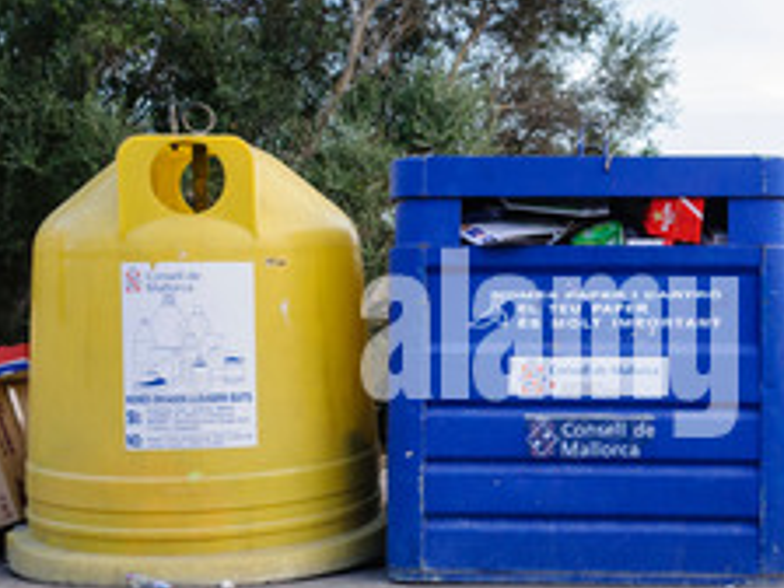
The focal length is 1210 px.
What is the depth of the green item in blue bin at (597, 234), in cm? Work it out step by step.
Opposite edges: (572, 238), (624, 236)
Actual span ≈ 19.2 cm
Apparent span = √((624 - 572)² + (238 - 236)²) = 52 px
Distance = focal length · actual span / apparent span = 1210 · 19.2 / 52 = 446.8 cm
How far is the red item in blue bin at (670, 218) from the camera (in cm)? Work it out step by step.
Opposite edges: (643, 221), (704, 221)
Actual span ≈ 22.2 cm
Apparent span = 704 - 643 = 61 px
Distance = focal length · actual span / apparent span = 1210 · 22.2 / 61 = 440.4 cm
